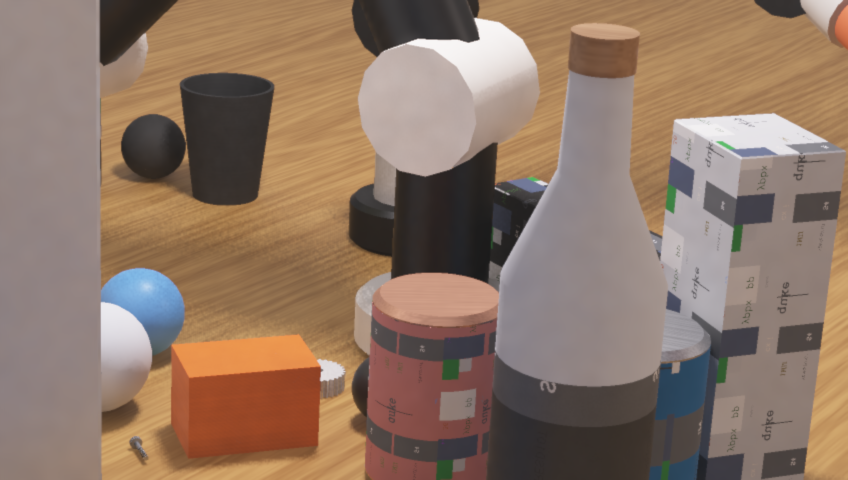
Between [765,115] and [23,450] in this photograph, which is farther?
[765,115]

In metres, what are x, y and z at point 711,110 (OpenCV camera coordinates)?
(0.279, -0.126, 1.865)

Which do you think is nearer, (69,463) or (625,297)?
(625,297)

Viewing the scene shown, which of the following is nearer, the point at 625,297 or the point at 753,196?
the point at 625,297

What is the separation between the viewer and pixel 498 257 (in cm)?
130.2

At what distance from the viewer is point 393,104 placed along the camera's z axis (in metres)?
1.186

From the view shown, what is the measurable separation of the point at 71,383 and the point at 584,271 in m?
0.291

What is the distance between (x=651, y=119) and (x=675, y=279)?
77.6 cm

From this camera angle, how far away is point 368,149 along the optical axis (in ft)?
5.523

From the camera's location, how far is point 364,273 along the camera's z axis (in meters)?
1.392

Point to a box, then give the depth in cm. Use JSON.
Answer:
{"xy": [753, 281], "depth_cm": 101.6}

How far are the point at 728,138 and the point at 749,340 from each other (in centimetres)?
10.9

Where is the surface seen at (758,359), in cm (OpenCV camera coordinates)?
(18.0, 6.4, 103.5)

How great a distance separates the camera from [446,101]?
1.167 metres

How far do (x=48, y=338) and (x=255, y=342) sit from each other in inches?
7.73

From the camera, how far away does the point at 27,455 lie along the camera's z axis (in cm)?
96.5

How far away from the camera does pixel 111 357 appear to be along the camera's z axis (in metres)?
1.113

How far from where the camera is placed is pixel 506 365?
2.840ft

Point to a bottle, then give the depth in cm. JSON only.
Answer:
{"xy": [582, 295], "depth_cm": 83.6}
